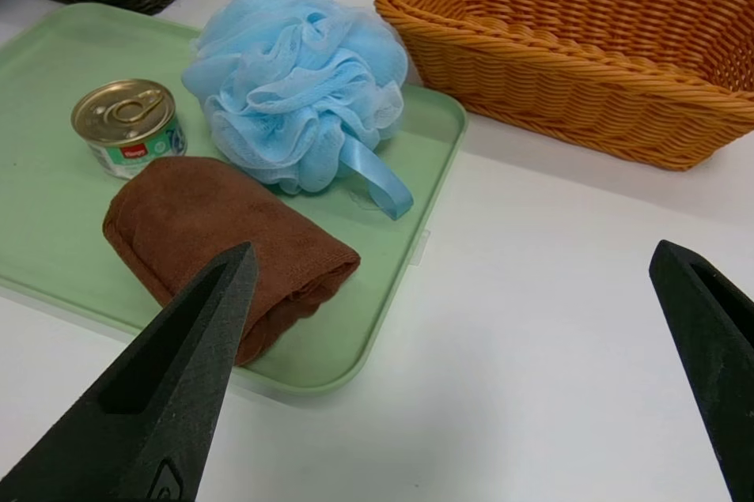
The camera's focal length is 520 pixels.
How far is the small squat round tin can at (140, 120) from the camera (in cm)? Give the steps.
Physical size ≈ 5.8 cm
Endpoints: (89, 144), (174, 106)
Size in pixels = sqrt((174 - 89)^2 + (144 - 106)^2) = 93 px
Distance = focal length * physical size / size in pixels = 520 * 5.8 / 93 = 32.4 cm
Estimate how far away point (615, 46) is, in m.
0.455
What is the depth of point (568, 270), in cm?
33.3
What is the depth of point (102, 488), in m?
0.060
